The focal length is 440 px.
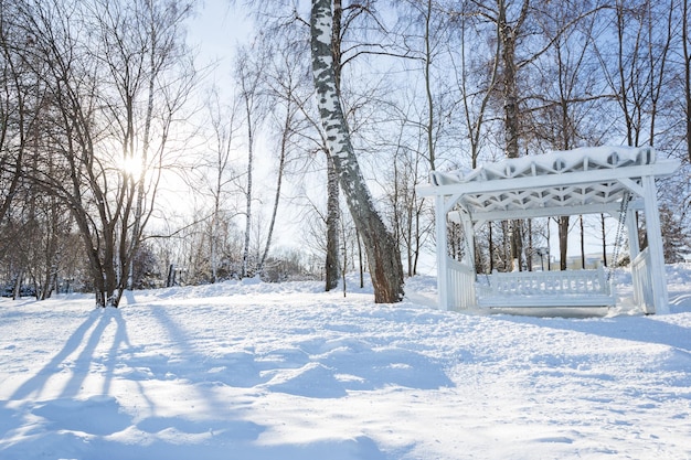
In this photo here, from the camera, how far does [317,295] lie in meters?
9.45

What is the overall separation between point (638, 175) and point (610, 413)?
515 cm

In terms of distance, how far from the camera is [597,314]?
740 centimetres

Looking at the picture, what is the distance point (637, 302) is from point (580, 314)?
1.09 metres

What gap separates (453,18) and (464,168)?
5.88m

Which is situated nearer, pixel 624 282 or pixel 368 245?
pixel 368 245

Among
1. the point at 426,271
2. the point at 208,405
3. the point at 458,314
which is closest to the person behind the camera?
the point at 208,405

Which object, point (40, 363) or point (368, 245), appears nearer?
point (40, 363)

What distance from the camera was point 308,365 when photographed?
3.16 meters

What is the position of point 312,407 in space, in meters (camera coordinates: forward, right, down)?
(2.29, -0.17, 0.92)

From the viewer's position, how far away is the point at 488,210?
9.17 m

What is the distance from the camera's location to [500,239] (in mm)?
26984

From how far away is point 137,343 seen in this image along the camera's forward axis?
13.4 feet

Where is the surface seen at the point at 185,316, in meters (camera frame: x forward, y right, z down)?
(5.73, -2.07, 1.11)

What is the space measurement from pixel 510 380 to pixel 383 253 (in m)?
4.04

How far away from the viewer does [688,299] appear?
742 cm

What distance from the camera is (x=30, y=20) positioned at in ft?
23.0

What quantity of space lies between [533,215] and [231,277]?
16.7 meters

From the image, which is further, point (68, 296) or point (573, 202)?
point (68, 296)

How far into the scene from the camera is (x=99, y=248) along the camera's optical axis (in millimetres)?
7426

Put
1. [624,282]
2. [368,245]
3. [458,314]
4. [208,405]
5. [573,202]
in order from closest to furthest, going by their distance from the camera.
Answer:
1. [208,405]
2. [458,314]
3. [368,245]
4. [573,202]
5. [624,282]

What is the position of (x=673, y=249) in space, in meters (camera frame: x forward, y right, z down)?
(25.97, 19.27, 1.17)

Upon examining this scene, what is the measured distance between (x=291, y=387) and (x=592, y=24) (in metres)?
12.9
